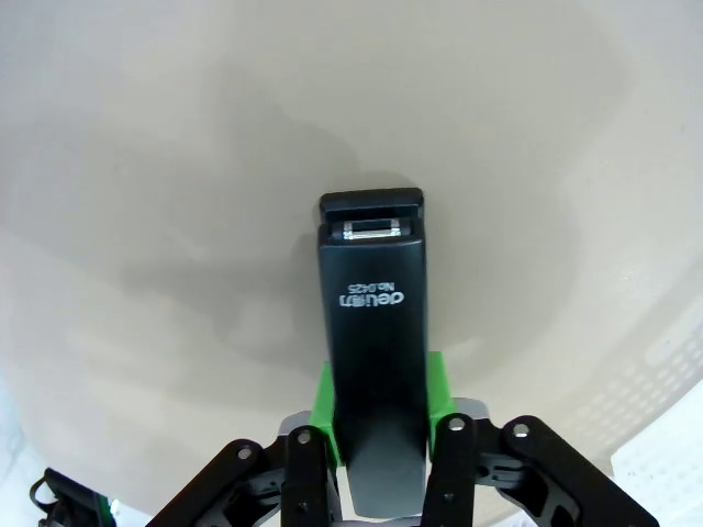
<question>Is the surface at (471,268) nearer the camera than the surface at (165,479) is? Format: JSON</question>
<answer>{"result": true}</answer>
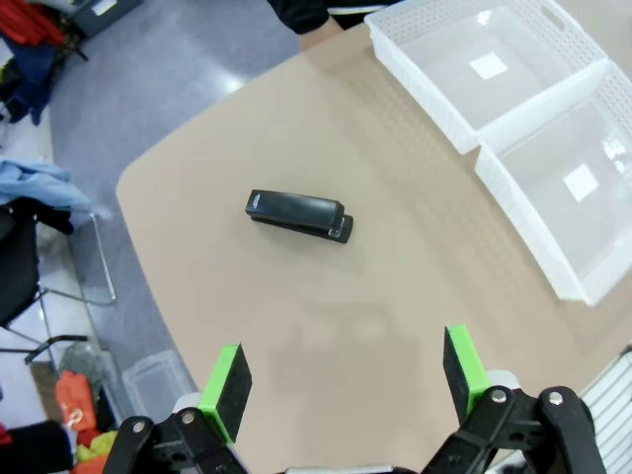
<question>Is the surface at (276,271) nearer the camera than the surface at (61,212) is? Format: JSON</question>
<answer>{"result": true}</answer>
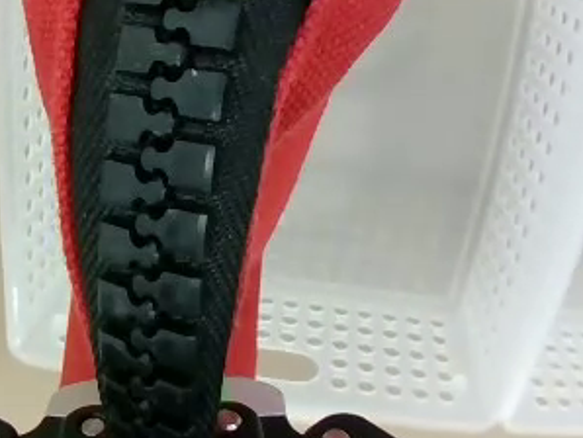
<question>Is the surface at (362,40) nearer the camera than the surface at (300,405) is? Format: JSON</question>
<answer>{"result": true}</answer>
